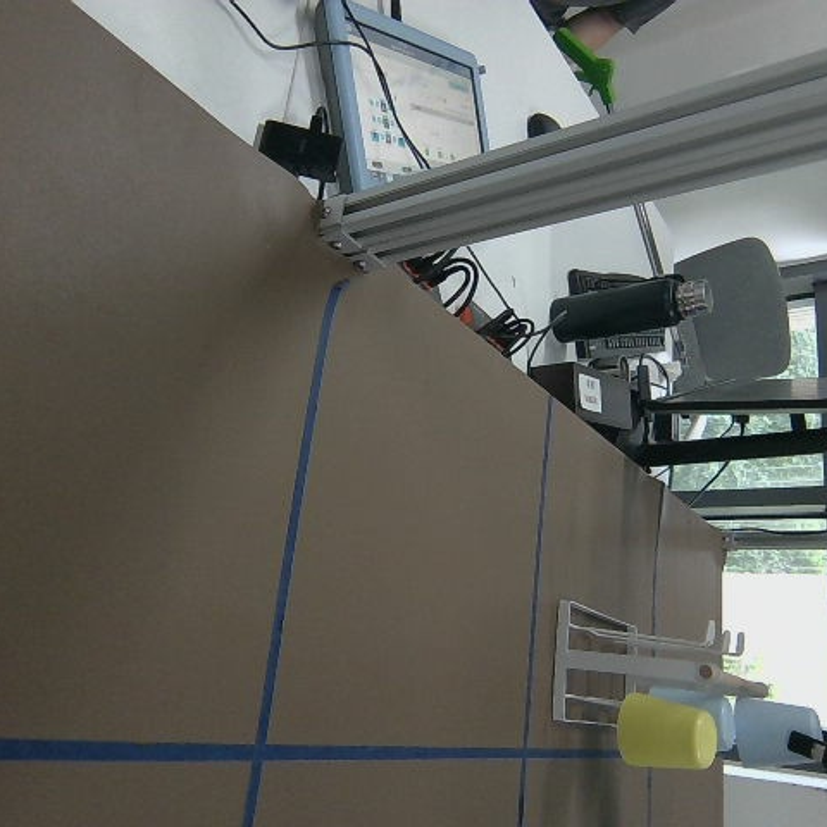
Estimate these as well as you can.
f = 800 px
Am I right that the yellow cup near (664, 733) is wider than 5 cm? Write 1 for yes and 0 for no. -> 1
